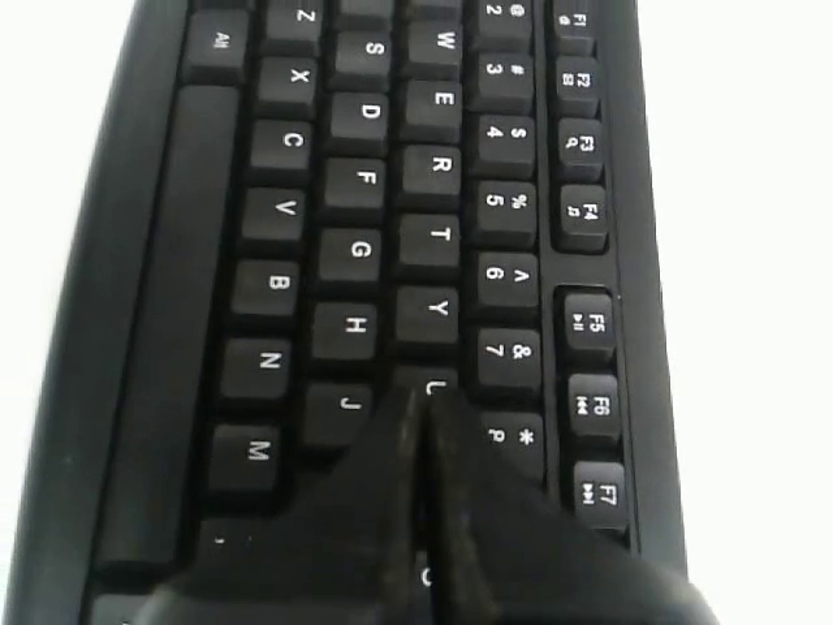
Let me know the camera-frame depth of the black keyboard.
155 millimeters

